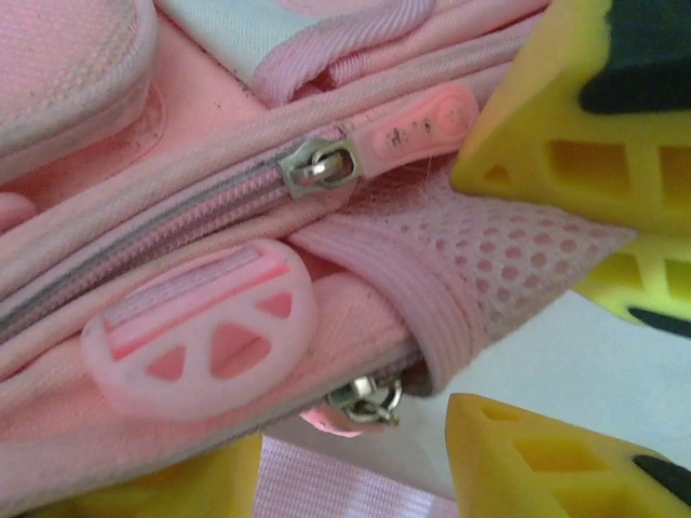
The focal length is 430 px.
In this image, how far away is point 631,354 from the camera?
0.186 m

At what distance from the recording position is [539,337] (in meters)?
0.181

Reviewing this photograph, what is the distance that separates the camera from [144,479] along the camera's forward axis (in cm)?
6.0

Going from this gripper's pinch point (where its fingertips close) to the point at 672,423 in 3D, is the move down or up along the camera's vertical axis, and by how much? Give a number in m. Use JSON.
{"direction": "down", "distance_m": 0.035}

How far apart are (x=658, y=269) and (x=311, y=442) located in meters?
0.127

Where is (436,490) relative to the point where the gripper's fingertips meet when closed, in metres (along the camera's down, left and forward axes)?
(0.050, -0.032, 0.061)

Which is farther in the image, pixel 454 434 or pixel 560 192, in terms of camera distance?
pixel 454 434

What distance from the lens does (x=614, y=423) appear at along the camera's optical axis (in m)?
0.174

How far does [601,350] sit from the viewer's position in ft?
0.603

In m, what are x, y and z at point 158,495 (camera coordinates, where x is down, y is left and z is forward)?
(0.032, 0.026, 0.057)

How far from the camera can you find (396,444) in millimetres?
158

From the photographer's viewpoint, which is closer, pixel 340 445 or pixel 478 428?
pixel 478 428

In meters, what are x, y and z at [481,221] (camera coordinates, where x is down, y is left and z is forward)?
(-0.006, -0.022, 0.069)

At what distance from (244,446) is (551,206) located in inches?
2.76

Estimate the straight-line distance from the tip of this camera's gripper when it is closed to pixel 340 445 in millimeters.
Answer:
69

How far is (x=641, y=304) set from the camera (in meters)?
0.069

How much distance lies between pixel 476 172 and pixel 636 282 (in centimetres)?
3.0

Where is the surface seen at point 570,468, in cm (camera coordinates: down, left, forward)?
(3.5, -3.8, 7.0)

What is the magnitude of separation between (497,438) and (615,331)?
0.152m

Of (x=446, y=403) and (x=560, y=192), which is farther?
(x=446, y=403)

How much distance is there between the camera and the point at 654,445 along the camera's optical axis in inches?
6.84

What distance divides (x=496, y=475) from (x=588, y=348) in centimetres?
14.5

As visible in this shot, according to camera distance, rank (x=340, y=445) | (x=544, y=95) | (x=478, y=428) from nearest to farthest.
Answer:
(x=544, y=95)
(x=478, y=428)
(x=340, y=445)

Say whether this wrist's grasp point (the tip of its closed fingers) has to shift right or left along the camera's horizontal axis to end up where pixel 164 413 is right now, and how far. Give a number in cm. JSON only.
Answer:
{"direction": "left", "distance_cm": 2.6}

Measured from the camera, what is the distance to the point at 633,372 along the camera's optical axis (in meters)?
0.183

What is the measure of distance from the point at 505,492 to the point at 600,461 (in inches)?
0.61

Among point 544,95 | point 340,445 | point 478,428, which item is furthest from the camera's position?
point 340,445
